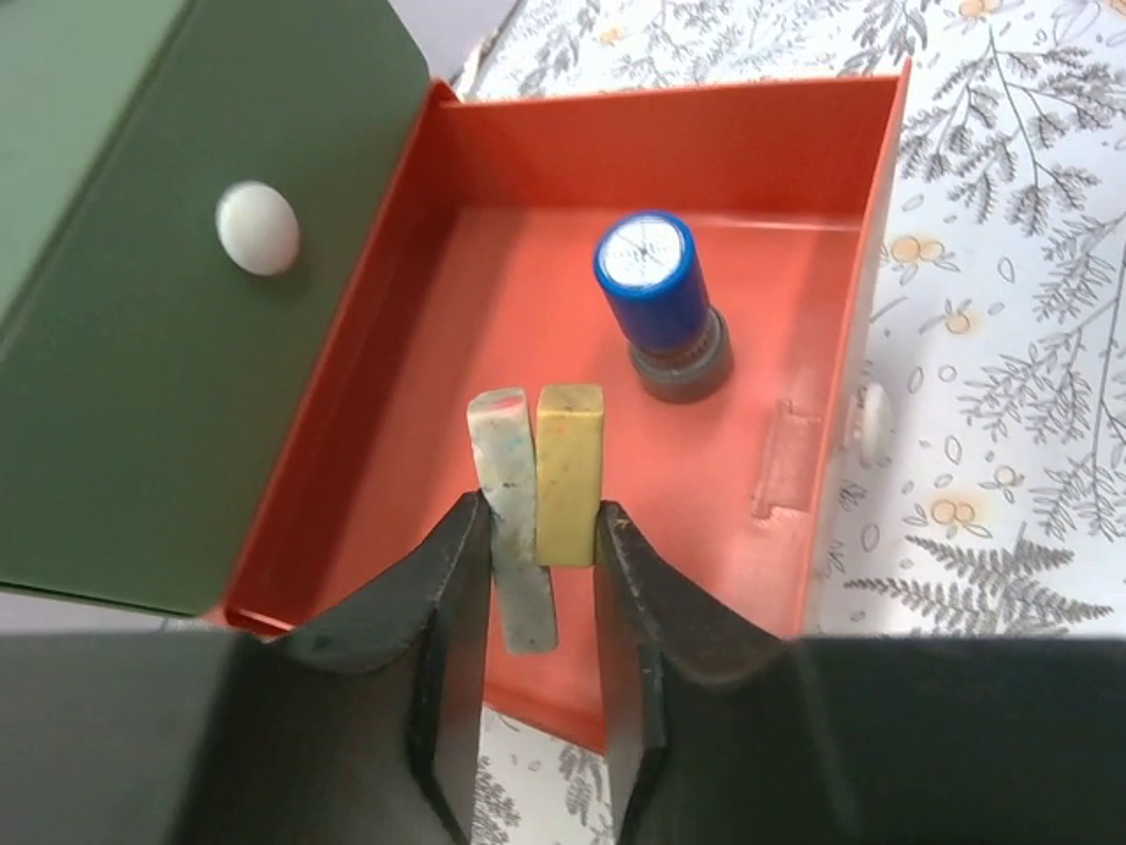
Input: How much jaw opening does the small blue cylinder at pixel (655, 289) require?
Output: Roughly 0.025 meters.
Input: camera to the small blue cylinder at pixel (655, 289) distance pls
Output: About 0.176 meters.
